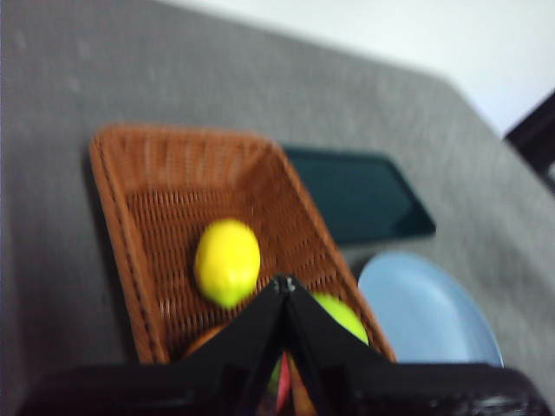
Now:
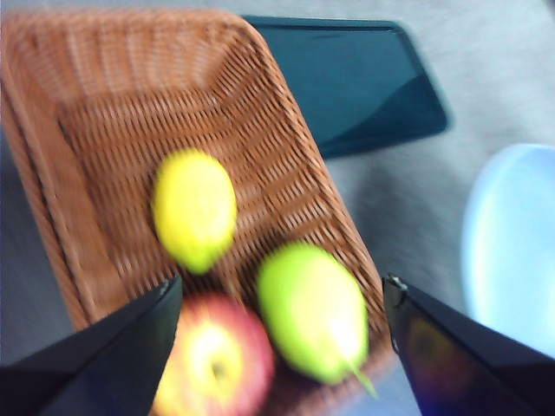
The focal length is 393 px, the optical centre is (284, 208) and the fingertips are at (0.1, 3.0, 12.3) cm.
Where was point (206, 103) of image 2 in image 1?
[237, 197]
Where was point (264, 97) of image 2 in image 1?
[284, 193]
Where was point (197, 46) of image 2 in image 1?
[233, 157]
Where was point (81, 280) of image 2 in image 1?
[145, 301]
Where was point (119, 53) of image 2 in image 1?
[178, 157]
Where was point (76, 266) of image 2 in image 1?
[143, 291]
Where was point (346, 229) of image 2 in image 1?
[352, 290]
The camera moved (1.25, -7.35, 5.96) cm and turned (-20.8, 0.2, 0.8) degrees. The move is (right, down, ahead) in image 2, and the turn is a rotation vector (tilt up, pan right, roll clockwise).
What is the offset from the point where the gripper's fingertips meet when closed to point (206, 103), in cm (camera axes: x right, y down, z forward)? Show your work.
In image 1: (237, 197)
Lens distortion: small
Corrected for the turn = (237, 197) rotated by (20.8, -0.2, -0.8) degrees = (231, 47)
Disparity in y = 47 - 103 = -56 px
Pixels from centre = 47 - 208 = -161 px
Depth = (focal length * move down - pixels from centre * move ahead) / disparity = (393 * (-7.35) - (-161) * 5.96) / (-56) = (-2888.55 - (-959.56)) / (-56) = -1928.99 / (-56) = 34.4 cm
Right of the camera = (x - centre x) * depth / focal length = (206 - 284) * 34.4 / 393 = -6.8 cm
Down from the camera = (y - centre y) * depth / focal length = (103 - 208) * 34.4 / 393 = -9.2 cm
From the fingertips = (right, down, depth) - fingertips = (-6.8, -9.2, 34.4) - (0.1, 3.0, 12.3) = (-6.9, -12.2, 22.1) cm
Is that point where the fingertips would close? no
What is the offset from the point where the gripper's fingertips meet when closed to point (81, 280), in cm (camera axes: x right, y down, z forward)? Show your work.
In image 1: (145, 301)
Lens distortion: small
Corrected for the turn = (145, 301) rotated by (20.8, -0.2, -0.8) degrees = (146, 158)
Disparity in y = 158 - 280 = -122 px
Pixels from centre = 158 - 208 = -50 px
Depth = (focal length * move down - pixels from centre * move ahead) / disparity = (393 * (-7.35) - (-50) * 5.96) / (-122) = (-2888.55 - (-298)) / (-122) = -2590.55 / (-122) = 21.2 cm
Right of the camera = (x - centre x) * depth / focal length = (81 - 284) * 21.2 / 393 = -11.0 cm
Down from the camera = (y - centre y) * depth / focal length = (280 - 208) * 21.2 / 393 = 3.9 cm
From the fingertips = (right, down, depth) - fingertips = (-11.0, 3.9, 21.2) - (0.1, 3.0, 12.3) = (-11.1, 0.9, 8.9) cm
Is that point where the fingertips would close? no
